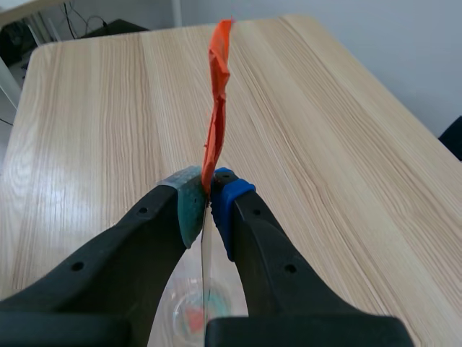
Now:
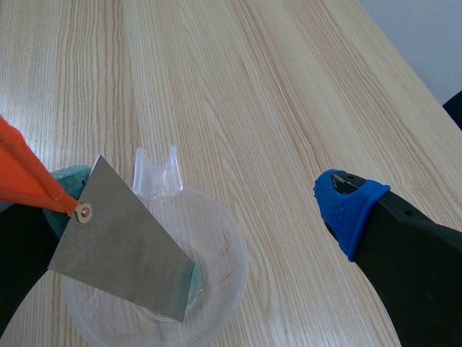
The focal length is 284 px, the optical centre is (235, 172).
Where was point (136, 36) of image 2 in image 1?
[160, 105]
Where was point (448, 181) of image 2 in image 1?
[447, 207]
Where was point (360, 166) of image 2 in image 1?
[361, 199]
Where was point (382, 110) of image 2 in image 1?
[379, 147]
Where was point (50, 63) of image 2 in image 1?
[94, 136]
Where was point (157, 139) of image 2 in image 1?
hidden
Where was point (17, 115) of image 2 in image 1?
[72, 180]
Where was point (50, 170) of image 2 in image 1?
[98, 223]
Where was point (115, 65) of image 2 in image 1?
[145, 131]
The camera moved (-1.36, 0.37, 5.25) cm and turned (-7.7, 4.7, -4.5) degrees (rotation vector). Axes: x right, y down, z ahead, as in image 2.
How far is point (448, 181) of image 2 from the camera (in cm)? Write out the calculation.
Match in image 1: (447, 207)
Lens distortion: small
Corrected for the turn = (447, 207) rotated by (7.7, -4.7, 4.5) degrees = (409, 182)
Disparity in x = 409 - 448 = -39 px
Pixels from centre = 409 - 235 = 174 px
Depth = (focal length × move right - pixels from centre × move ahead) / disparity = (284 × (-1.36) - 174 × 5.25) / (-39) = (-386.24 - 913.5) / (-39) = -1299.74 / (-39) = 33.3 cm
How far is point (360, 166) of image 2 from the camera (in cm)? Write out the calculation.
Match in image 1: (361, 199)
Lens distortion: small
Corrected for the turn = (361, 199) rotated by (7.7, -4.7, 4.5) degrees = (332, 169)
Disparity in x = 332 - 360 = -28 px
Pixels from centre = 332 - 235 = 97 px
Depth = (focal length × move right - pixels from centre × move ahead) / disparity = (284 × (-1.36) - 97 × 5.25) / (-28) = (-386.24 - 509.25) / (-28) = -895.49 / (-28) = 32.0 cm
